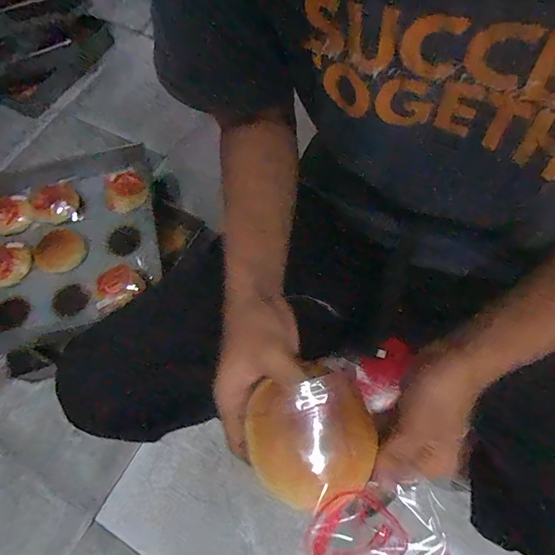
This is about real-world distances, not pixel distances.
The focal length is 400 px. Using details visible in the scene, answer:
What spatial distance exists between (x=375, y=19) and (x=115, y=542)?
3.045ft

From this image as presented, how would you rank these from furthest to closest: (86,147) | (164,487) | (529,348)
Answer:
(86,147) → (164,487) → (529,348)

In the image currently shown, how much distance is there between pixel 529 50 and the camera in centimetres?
21.1

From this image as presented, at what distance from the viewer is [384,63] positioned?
0.806 feet

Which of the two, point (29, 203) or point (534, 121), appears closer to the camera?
point (534, 121)

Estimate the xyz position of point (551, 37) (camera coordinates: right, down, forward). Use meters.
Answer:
(0.140, -0.122, 0.202)

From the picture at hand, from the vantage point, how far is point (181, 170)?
1024mm

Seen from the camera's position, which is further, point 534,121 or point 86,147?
point 86,147

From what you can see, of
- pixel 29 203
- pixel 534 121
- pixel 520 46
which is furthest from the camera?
pixel 29 203

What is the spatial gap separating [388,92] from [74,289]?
0.816m

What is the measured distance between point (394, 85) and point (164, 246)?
717mm

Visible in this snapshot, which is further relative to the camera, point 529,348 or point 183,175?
point 183,175

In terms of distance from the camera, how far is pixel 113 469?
0.819 metres

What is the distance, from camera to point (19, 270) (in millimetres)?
854

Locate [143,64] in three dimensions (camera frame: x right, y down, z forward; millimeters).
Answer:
(-317, -504, 940)

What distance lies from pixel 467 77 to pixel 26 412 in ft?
3.314

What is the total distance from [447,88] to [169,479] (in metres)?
0.839

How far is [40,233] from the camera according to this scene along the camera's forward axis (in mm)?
850

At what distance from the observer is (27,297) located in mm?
863

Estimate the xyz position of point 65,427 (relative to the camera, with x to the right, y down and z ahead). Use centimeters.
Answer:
(-45.6, 32.2, 85.5)

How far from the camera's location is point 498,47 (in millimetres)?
217

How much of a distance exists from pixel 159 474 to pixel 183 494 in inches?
2.61

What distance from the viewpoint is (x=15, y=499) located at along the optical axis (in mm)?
810
